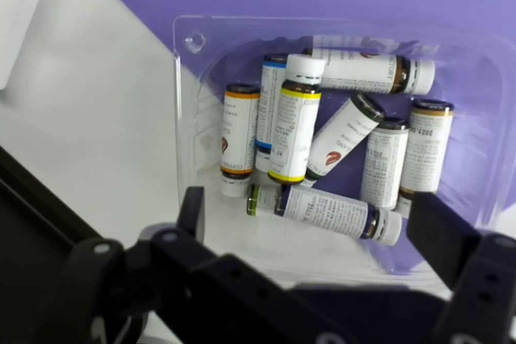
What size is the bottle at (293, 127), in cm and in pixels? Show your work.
Physical size ≈ 7.8 cm
Edges: (282, 183), (307, 57)
Apparent size = √((307 − 282)² + (183 − 57)²) = 128 px
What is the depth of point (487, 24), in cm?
23.2
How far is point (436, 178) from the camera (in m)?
0.24
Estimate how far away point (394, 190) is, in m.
0.25
